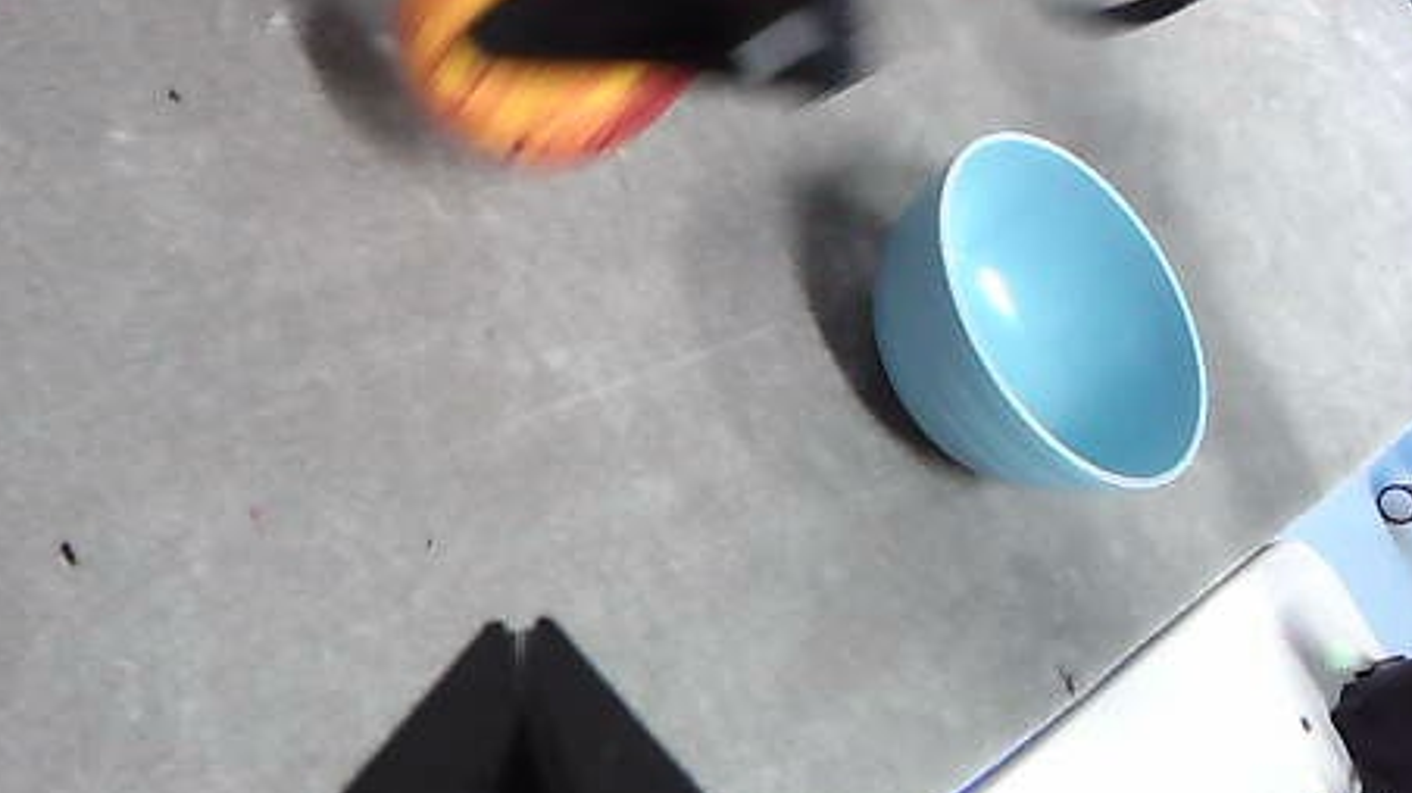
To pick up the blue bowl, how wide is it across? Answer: Around 4.6 in across.
